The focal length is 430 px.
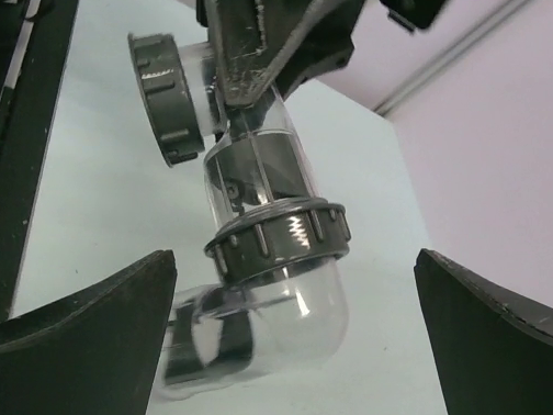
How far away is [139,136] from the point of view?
0.52 meters

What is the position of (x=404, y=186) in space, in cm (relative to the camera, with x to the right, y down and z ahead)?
(26.4, -4.6, 89.2)

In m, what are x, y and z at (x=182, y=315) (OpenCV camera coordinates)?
(-0.042, 0.049, 0.199)

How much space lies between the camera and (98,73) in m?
0.53

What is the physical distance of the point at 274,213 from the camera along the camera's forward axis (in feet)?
0.59

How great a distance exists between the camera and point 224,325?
0.627 feet

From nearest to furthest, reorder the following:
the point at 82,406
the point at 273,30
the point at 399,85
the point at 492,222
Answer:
the point at 82,406, the point at 273,30, the point at 492,222, the point at 399,85

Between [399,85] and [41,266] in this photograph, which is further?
[399,85]

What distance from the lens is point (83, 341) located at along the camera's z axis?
91 millimetres

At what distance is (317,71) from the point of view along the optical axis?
0.955 feet

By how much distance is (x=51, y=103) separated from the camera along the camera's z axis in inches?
18.60

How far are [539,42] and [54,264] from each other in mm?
858

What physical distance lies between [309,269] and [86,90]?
0.43 meters

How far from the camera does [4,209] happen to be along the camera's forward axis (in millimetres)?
392

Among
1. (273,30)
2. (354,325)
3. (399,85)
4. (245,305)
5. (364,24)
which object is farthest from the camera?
(399,85)

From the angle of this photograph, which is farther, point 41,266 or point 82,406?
point 41,266

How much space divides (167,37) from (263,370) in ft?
0.54

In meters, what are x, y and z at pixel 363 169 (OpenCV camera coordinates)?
(0.165, -0.073, 0.821)

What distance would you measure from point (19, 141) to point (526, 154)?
2.490 ft

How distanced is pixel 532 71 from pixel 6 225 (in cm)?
84.6

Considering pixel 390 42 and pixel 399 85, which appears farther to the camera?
pixel 399 85

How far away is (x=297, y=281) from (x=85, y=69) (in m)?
0.46

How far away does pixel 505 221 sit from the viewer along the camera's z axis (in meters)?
0.75
